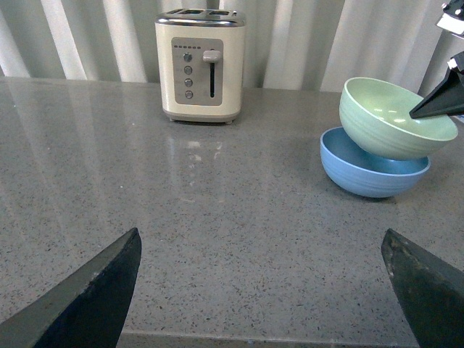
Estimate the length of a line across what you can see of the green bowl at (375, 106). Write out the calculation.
Actual span ≈ 12.2 cm
Edge pixels: (340, 103), (446, 142)
Span in the image = √((446 - 340)² + (142 - 103)²) = 113 px
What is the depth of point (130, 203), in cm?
34.9
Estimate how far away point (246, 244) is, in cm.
29.9
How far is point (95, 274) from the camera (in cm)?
7.4
